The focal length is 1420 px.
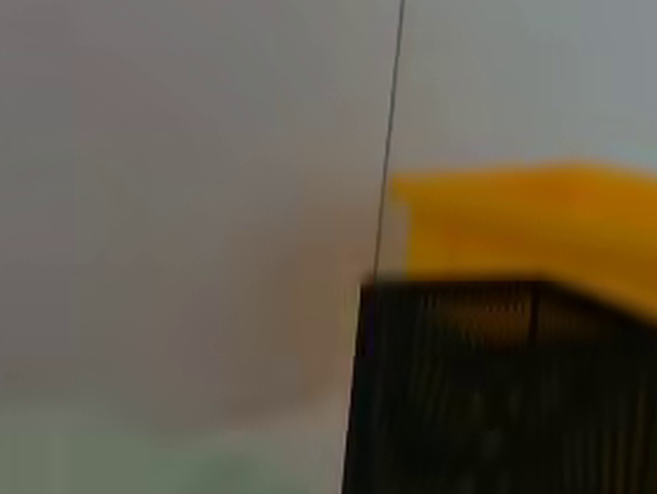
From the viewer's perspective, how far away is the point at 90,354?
56.6 centimetres

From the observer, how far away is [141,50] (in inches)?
21.73

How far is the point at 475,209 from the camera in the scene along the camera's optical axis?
554 millimetres

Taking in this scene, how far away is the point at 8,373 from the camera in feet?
1.770

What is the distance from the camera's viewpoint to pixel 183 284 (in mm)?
595

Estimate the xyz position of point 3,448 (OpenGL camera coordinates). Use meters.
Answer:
(-0.101, -0.063, -0.447)

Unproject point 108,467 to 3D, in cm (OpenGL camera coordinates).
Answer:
(-6.8, -6.9, -44.5)

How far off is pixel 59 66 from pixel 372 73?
0.175m

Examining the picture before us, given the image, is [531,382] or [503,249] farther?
[503,249]

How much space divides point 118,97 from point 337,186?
0.449 ft

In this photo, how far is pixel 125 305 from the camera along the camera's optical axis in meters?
0.574

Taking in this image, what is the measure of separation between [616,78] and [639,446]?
427 millimetres

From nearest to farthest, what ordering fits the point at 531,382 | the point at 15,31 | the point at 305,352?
the point at 531,382, the point at 15,31, the point at 305,352

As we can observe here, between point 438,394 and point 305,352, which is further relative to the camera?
point 305,352

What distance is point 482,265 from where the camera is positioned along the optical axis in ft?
1.842

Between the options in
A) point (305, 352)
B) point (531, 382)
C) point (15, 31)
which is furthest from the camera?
point (305, 352)

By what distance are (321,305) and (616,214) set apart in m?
0.143

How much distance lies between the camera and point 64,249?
54.5 cm

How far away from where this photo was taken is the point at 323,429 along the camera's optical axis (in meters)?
0.634

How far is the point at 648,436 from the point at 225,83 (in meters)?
0.253

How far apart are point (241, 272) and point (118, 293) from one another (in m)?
0.068

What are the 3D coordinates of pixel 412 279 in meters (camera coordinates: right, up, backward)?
(0.027, -0.011, -0.459)
